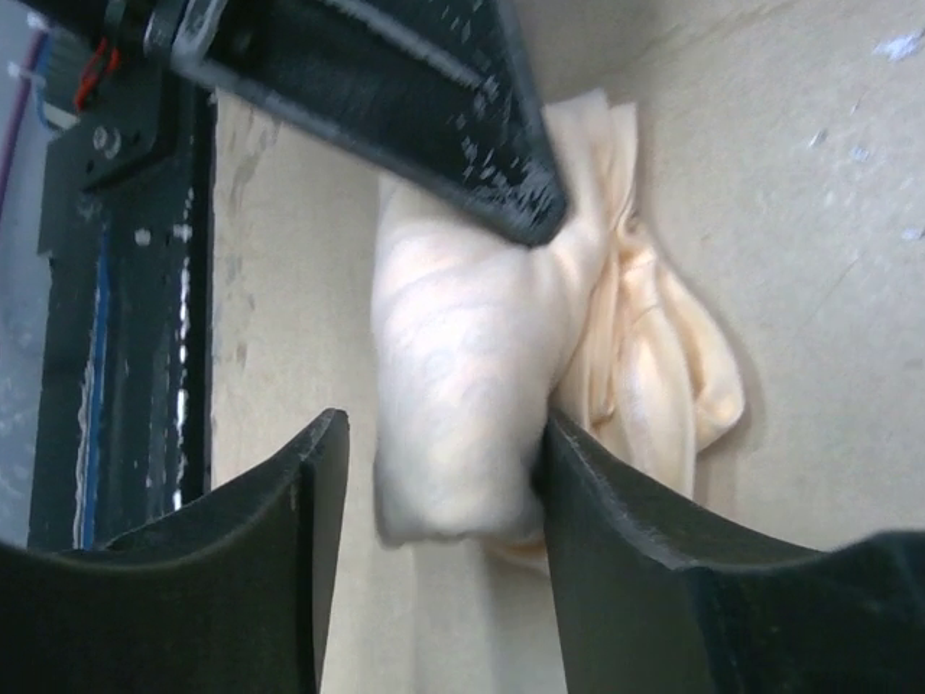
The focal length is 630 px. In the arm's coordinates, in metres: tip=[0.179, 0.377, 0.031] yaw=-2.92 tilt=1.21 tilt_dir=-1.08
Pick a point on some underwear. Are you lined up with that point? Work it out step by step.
Underwear: at (476, 362)
Where the gripper would land if lowered straight down: (444, 421)
Offset right in the image: about 0.019 m
Offset up in the image: about 0.009 m
Image right, in the arm's axes = (cos(yaw), sin(yaw)) = (cos(-2.92), sin(-2.92)) = (-0.976, -0.220)
Image up, in the arm's axes = (-sin(yaw), cos(yaw)) = (0.220, -0.976)
Move = offset right * image right + offset up * image up = 0.019 * (-0.976, -0.220) + 0.009 * (0.220, -0.976) = (-0.017, -0.013) m
Goal = tip + move = (0.179, 0.377) + (-0.017, -0.013) = (0.162, 0.364) m
Distance to move = sqrt((-0.017)^2 + (-0.013)^2) = 0.021 m
Lined up (within 0.02 m)? 0.021 >= 0.02, so no
